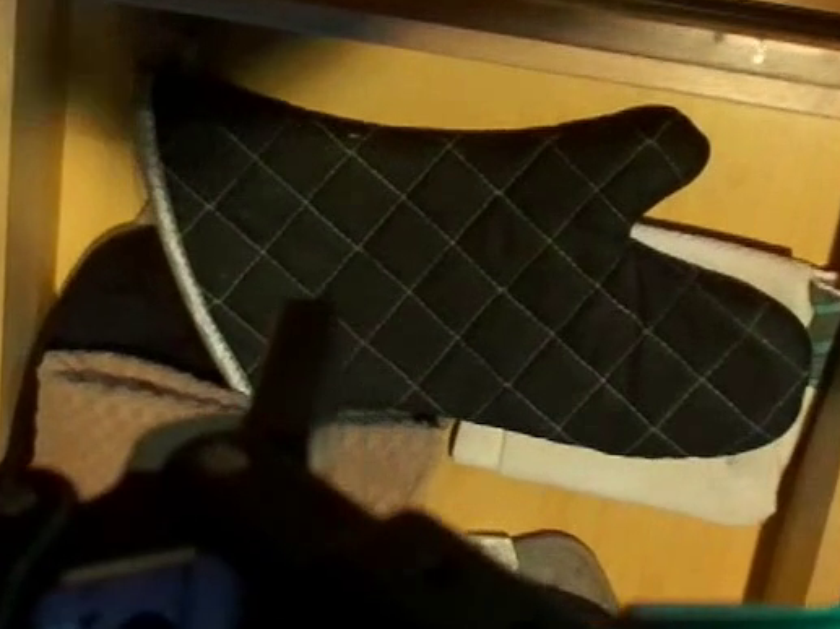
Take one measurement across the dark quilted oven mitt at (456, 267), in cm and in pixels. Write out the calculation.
Real span ≈ 28.6 cm
Opposite edges: (167, 248), (750, 288)
Span in pixels = √((750 − 167)² + (288 − 248)²) = 584 px
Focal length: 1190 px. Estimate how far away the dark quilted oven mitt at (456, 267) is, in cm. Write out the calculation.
Distance from the camera = focal length × real span ÷ span in pixels = 1190 × 28.6 ÷ 584 = 58.3 cm
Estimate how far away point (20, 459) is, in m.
0.61
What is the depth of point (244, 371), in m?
0.60
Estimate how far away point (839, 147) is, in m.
0.58
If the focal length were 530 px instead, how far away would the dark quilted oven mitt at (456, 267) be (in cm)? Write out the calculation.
Distance from the camera = focal length × real span ÷ span in pixels = 530 × 28.6 ÷ 584 = 26.0 cm
